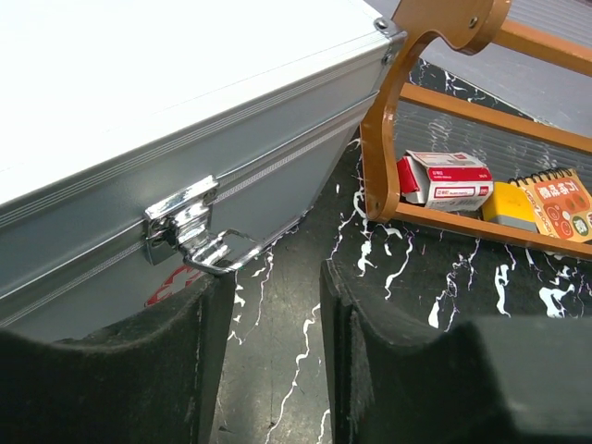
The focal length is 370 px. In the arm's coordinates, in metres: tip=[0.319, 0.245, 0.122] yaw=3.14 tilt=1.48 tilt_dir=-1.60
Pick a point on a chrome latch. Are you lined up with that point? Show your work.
Chrome latch: pixel (178, 221)
Spot straight below the gripper: (242, 341)
Offset right in the picture ≈ -0.040 m
Offset up in the picture ≈ 0.003 m
Picture right, in the arm's axes = (cos(yaw), sin(yaw)) = (cos(3.14), sin(3.14)) = (-1.000, 0.002)
Picture up, in the arm's axes = (-sin(yaw), cos(yaw)) = (-0.002, -1.000)
Move = offset right * picture right + offset up * picture up = -0.040 * (-1.000, 0.002) + 0.003 * (-0.002, -1.000) = (0.040, -0.003) m
Goal = tip + move = (0.319, 0.245) + (0.040, -0.003) = (0.359, 0.242) m
Distance to move = sqrt(0.040^2 + (-0.003)^2) = 0.040 m
Lined up (within 0.02 m)? 0.040 >= 0.02, so no
